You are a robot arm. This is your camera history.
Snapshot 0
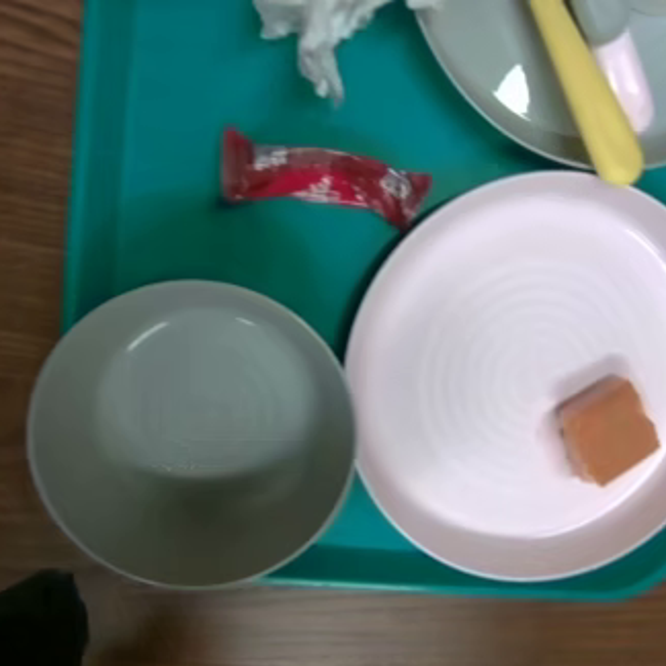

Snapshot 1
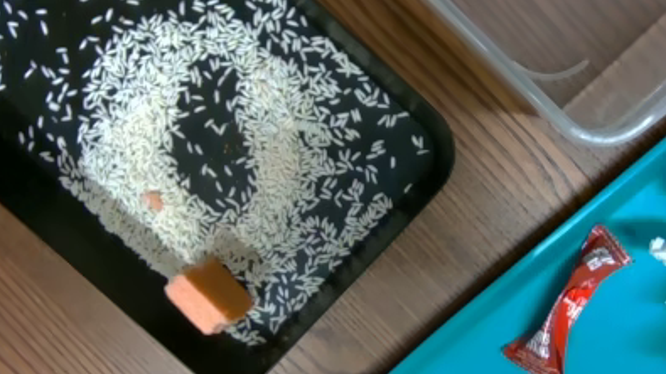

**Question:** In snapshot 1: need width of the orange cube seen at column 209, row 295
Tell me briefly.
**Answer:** The orange cube seen at column 209, row 295: about 37mm.

